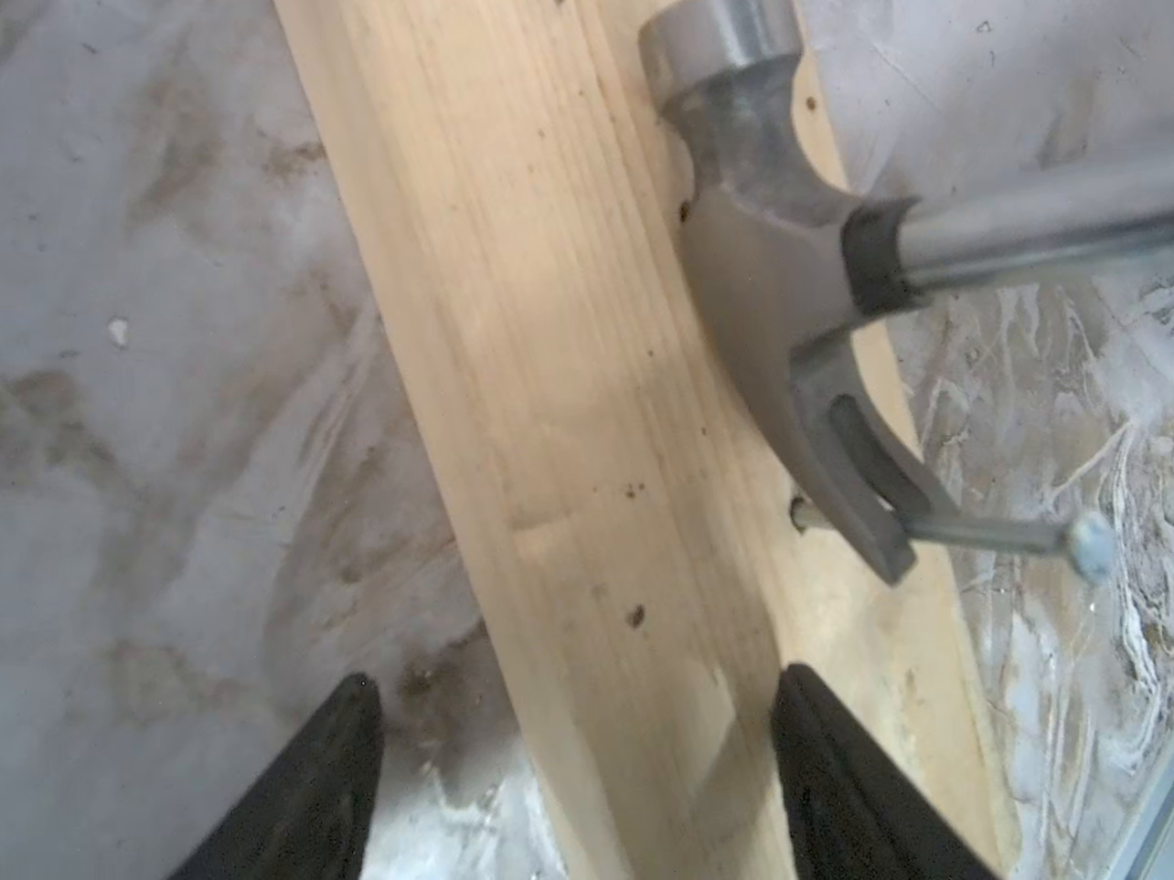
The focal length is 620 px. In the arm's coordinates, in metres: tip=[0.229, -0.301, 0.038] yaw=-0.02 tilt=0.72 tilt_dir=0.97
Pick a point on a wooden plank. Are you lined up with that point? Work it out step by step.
Wooden plank: at (542, 259)
Going straight down, the gripper lands at: (574, 701)
Gap right in the image ~ -0.011 m
Gap up in the image ~ 0.062 m
Image right, in the arm's axes = (cos(yaw), sin(yaw)) = (cos(-0.02), sin(-0.02)) = (1.000, -0.020)
Image up, in the arm's axes = (-sin(yaw), cos(yaw)) = (0.020, 1.000)
Move = gap right * image right + gap up * image up = -0.011 * (1.000, -0.020) + 0.062 * (0.020, 1.000) = (-0.010, 0.062) m
Target = tip + move = (0.229, -0.301) + (-0.010, 0.062) = (0.219, -0.239) m
Distance to move = sqrt((-0.010)**2 + 0.062**2) = 0.063 m
Lined up (within 0.02 m)? 0.063 >= 0.02, so no
